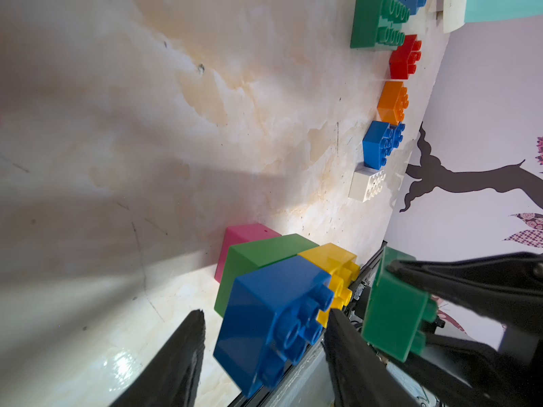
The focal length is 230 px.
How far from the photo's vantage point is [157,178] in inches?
3.34

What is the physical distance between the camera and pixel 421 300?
10.3cm

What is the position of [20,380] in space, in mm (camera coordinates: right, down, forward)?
(-79, 52, 70)

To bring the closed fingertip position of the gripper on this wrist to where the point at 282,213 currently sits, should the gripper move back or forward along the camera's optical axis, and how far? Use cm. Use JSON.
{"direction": "forward", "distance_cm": 7.2}

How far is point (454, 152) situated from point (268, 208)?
0.688 metres

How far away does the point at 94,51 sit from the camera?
0.059 m

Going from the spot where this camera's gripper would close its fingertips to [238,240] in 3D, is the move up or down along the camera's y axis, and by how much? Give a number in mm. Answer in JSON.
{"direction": "up", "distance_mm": 29}

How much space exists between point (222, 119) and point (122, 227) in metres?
0.057

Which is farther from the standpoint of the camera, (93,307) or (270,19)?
(270,19)

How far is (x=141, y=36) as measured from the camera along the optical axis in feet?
0.219

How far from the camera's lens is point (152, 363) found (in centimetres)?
6.6

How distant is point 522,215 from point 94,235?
822mm

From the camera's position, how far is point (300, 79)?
13.8 cm

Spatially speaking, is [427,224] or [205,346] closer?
[205,346]

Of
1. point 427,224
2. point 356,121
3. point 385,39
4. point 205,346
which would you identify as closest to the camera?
point 205,346

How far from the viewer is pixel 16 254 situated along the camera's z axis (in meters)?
0.060

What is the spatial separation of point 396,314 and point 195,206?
10.2cm

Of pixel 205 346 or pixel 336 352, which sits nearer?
pixel 336 352

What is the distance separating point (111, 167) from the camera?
0.071m

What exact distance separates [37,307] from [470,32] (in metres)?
0.865

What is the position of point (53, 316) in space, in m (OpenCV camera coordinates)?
(-0.071, 0.034, 0.072)

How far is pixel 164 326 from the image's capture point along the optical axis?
11.1cm

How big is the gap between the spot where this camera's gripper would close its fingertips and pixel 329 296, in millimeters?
30

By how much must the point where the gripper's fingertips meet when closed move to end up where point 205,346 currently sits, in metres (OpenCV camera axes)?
(-0.038, 0.036, 0.047)

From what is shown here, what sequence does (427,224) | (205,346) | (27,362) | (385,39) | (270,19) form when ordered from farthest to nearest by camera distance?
1. (427,224)
2. (385,39)
3. (205,346)
4. (270,19)
5. (27,362)

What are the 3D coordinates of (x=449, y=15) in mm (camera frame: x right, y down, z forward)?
(282, -281, 363)
